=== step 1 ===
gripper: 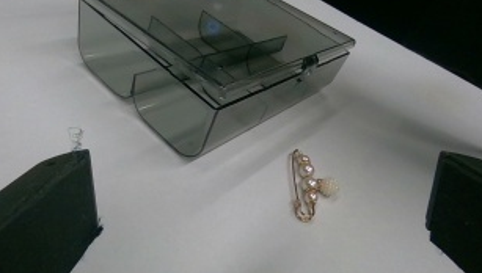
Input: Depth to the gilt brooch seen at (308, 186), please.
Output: 21.5 centimeters
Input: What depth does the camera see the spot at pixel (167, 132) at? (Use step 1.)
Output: 20.6 centimeters
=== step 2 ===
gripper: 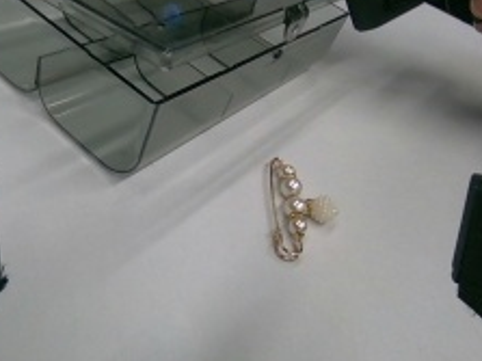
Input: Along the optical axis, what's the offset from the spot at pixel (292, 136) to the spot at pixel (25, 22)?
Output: -8.1 centimeters
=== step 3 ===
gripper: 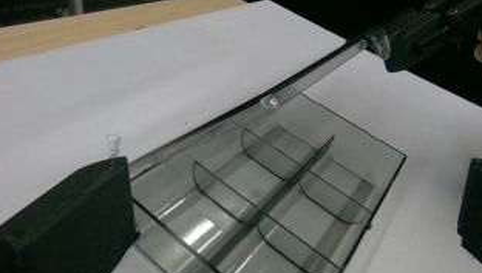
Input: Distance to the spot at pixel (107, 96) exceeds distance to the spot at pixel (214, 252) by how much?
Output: 10.0 centimeters
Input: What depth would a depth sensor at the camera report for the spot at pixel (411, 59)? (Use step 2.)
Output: 40.2 centimeters
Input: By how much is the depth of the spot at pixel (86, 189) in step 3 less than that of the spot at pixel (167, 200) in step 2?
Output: 12.4 centimeters
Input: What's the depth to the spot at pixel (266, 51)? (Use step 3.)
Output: 45.3 centimeters
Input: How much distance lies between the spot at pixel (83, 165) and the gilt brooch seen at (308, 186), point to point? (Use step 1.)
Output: 16.0 centimeters
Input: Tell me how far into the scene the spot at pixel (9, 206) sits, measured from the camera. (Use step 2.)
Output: 16.3 centimeters
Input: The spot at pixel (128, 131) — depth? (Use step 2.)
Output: 17.5 centimeters
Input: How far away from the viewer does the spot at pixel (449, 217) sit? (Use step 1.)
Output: 7.7 centimeters
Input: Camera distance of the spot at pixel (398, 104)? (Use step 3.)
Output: 42.3 centimeters
